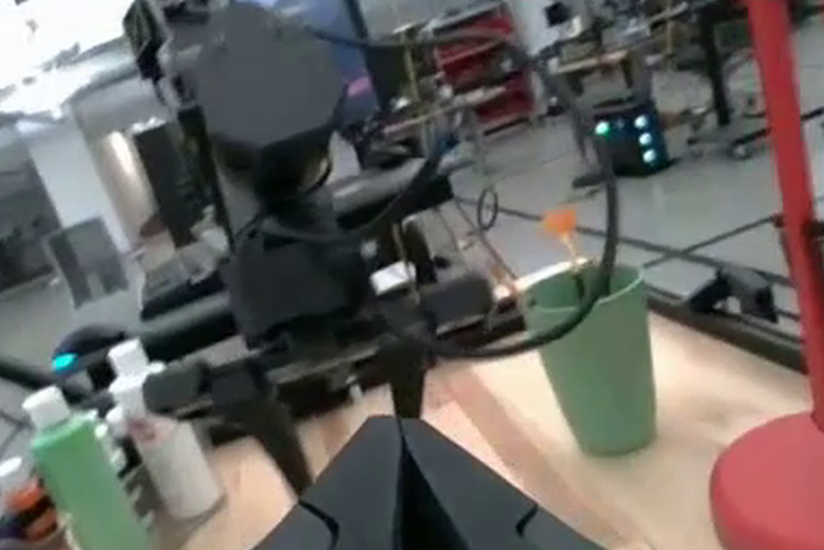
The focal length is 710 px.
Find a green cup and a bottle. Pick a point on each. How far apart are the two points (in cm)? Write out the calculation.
Green cup: at (600, 367), depth ≈ 47.4 cm
Bottle: at (70, 455), depth ≈ 52.4 cm
Difference across the image ≈ 38.2 cm
Depth difference = 52.4 - 47.4 = 5.0 cm
Distance = sqrt(difference across the image^2 + depth difference^2) = sqrt(38.2^2 + 5.0^2) = 38.5 cm
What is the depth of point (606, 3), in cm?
502.3
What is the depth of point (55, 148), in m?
4.617
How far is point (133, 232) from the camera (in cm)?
483.9
